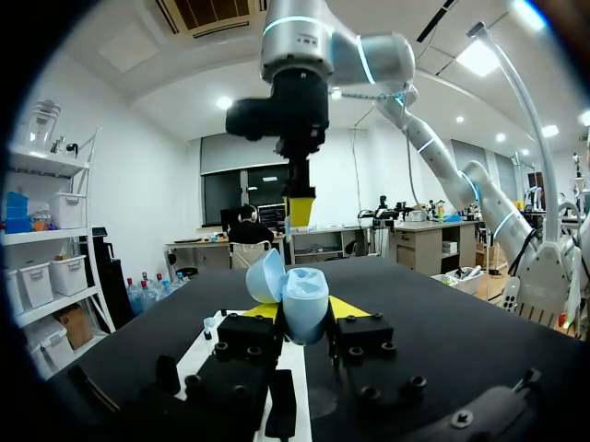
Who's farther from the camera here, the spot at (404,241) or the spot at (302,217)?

the spot at (404,241)

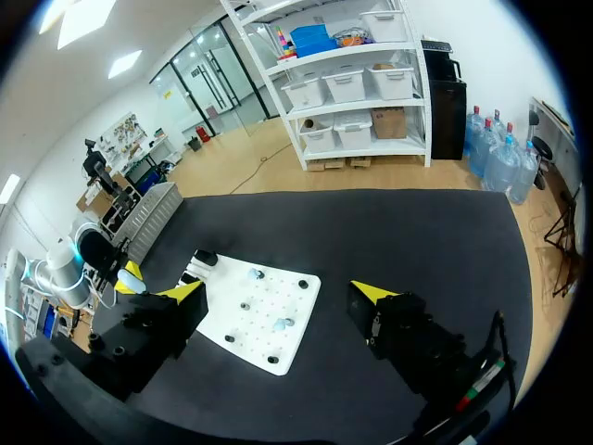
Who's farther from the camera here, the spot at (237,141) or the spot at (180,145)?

the spot at (180,145)

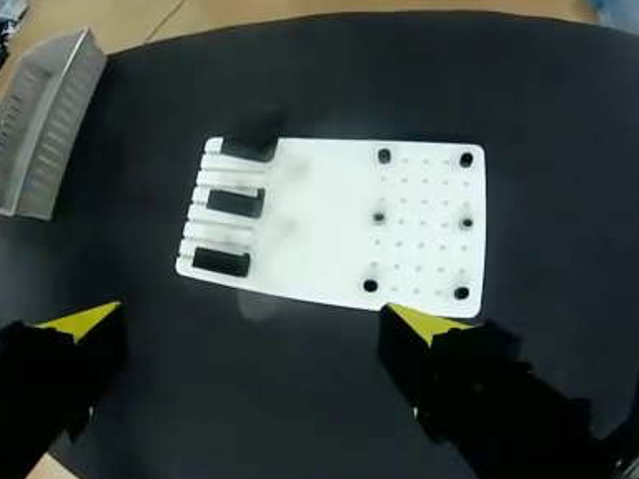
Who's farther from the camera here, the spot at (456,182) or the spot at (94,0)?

the spot at (94,0)

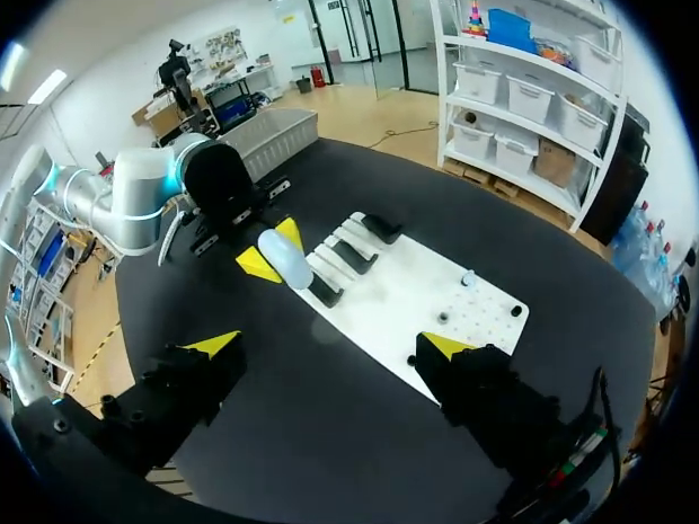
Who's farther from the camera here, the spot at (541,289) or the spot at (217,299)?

the spot at (217,299)

